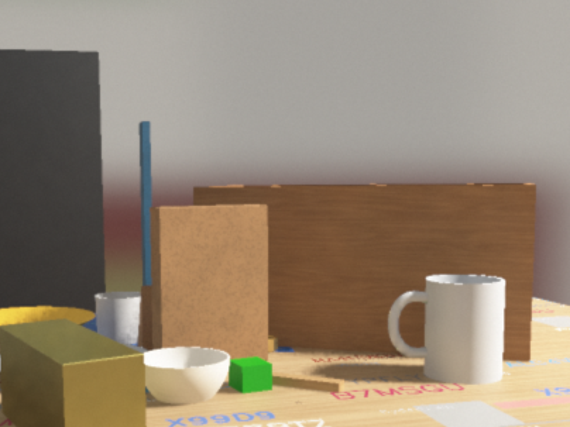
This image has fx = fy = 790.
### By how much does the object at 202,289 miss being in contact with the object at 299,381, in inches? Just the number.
2.9

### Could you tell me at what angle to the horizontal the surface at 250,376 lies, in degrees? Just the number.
90

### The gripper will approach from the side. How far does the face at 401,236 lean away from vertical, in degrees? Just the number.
0

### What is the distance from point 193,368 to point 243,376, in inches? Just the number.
2.5

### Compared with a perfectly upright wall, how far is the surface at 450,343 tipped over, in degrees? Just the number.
0

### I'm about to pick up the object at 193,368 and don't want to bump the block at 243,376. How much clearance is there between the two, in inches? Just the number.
0.4

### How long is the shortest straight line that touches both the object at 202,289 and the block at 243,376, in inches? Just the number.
2.9

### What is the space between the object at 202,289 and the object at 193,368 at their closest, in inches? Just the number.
1.9

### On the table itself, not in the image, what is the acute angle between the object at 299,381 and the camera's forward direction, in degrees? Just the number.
67

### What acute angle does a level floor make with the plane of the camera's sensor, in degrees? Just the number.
87

